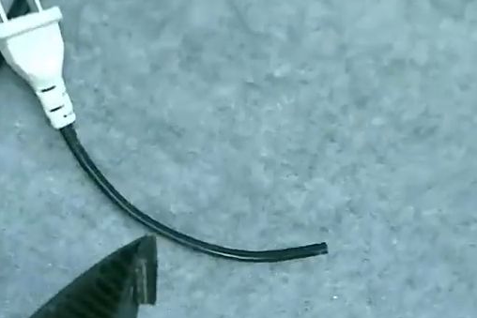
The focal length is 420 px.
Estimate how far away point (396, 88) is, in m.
0.16
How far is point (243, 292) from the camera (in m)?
0.18
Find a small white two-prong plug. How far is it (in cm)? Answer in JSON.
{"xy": [29, 40], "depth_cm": 13.6}
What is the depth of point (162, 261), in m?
0.18
